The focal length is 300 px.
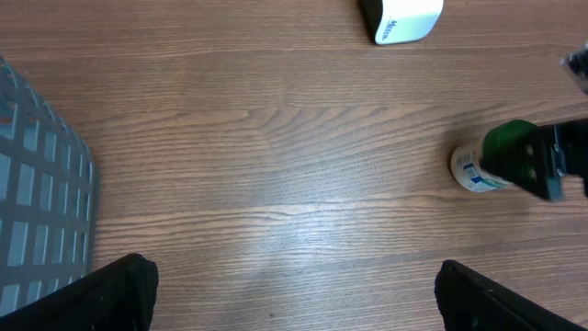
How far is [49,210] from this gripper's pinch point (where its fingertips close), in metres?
0.214

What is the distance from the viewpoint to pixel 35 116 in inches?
7.87

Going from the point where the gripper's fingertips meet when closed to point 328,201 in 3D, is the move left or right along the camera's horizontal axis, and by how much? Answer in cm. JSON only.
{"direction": "right", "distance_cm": 4.0}

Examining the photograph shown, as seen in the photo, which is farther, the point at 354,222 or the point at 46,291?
the point at 354,222

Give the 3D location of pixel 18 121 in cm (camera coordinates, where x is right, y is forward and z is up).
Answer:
(-17.1, 18.3, 2.8)

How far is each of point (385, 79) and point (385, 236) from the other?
0.214m

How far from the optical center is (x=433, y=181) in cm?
38.1

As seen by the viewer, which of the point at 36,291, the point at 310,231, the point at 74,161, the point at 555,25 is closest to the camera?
the point at 36,291

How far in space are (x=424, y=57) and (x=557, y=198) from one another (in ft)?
0.861

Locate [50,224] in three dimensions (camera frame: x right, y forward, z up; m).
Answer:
(-0.180, 0.217, -0.043)

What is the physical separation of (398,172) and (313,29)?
0.232 metres

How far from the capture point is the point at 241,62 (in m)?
0.393

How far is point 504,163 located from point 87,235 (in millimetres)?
414

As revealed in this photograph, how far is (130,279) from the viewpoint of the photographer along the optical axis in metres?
0.084

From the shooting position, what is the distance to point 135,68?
1.218ft

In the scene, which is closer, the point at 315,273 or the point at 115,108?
the point at 315,273

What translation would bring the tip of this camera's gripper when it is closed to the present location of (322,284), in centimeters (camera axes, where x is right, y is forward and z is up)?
(3.0, 23.4, -9.7)

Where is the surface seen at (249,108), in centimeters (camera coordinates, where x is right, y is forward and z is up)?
(-5.8, 37.6, 7.3)

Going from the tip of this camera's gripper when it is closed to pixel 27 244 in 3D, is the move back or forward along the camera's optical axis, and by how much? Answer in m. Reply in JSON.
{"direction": "forward", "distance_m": 0.092}

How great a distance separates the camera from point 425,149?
39.3 cm

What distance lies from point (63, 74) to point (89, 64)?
0.099 ft

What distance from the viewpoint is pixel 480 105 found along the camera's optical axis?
424mm

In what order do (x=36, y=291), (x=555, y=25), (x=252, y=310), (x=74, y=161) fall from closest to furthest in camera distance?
(x=36, y=291)
(x=74, y=161)
(x=252, y=310)
(x=555, y=25)

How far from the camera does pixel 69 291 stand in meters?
0.066

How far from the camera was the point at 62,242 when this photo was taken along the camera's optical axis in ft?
0.763

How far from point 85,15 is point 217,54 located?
17.6 cm
